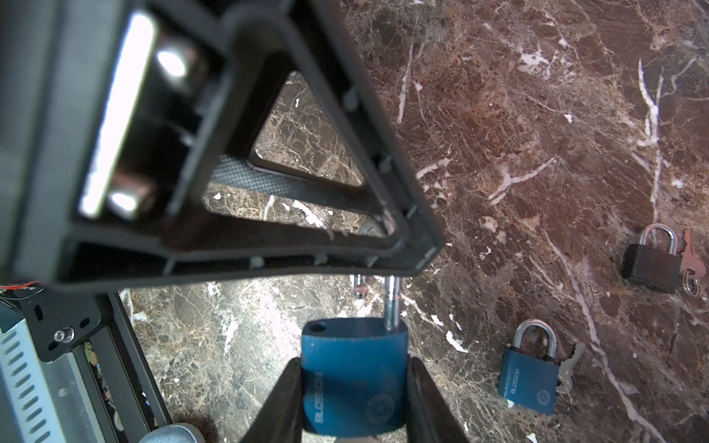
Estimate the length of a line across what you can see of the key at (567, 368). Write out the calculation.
Real span ~ 3.9 cm
Endpoints: (560, 392), (576, 344)
Span in pixels = sqrt((576 - 560)**2 + (392 - 344)**2) = 51 px
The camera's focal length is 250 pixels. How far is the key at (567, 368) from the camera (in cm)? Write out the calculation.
Depth = focal length * real span / span in pixels = 250 * 3.9 / 51 = 19.1 cm
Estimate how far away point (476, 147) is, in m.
0.24
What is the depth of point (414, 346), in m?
0.21
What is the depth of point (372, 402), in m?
0.08
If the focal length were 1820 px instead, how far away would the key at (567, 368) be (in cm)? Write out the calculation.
Depth = focal length * real span / span in pixels = 1820 * 3.9 / 51 = 139.2 cm
